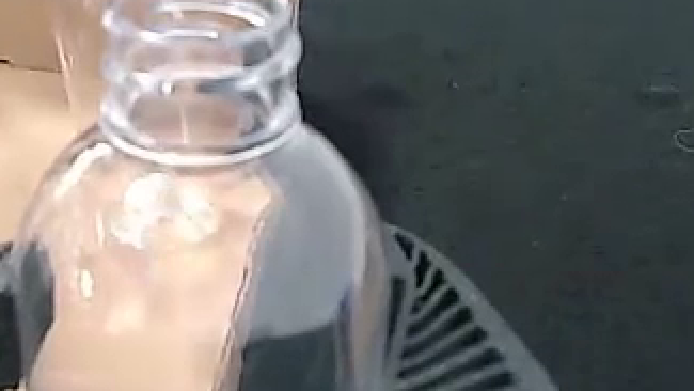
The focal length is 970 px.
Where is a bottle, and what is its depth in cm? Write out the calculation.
Position in the image: (201, 280)
Edge pixels: (16, 292), (387, 292)
Size in the image = 387 - 16 = 371 px
True size ~ 4.3 cm
Depth = focal length * true size / size in the image = 970 * 4.3 / 371 = 11.2 cm
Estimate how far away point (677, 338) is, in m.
0.246
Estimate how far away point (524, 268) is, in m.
0.263
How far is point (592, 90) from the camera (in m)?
0.307
